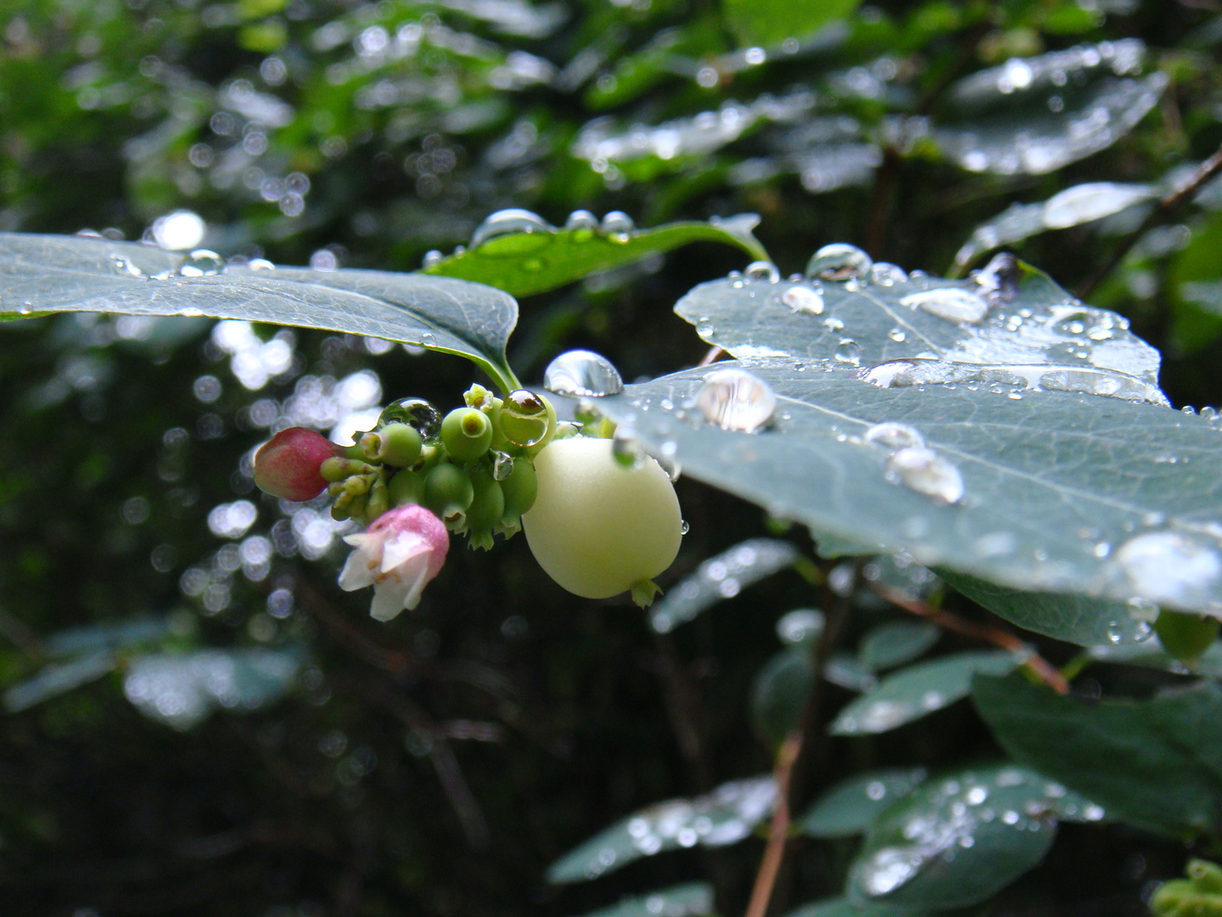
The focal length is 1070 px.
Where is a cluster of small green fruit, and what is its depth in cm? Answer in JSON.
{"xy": [449, 464], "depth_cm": 7.5}
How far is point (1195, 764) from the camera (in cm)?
10.4
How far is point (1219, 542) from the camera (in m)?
0.052
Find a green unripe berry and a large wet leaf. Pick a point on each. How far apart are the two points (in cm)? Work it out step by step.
Green unripe berry: at (602, 519), depth ≈ 7.1 cm
Large wet leaf: at (927, 327), depth ≈ 8.5 cm
Offset in the image plane ≈ 2.9 cm
Depth offset = 8.5 - 7.1 = 1.4 cm
Total distance = √(offset in the image plane² + depth offset²) = √(2.9² + 1.4²) = 3.2 cm
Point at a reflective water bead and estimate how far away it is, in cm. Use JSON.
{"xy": [736, 400], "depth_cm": 6.5}
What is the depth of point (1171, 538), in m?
0.053
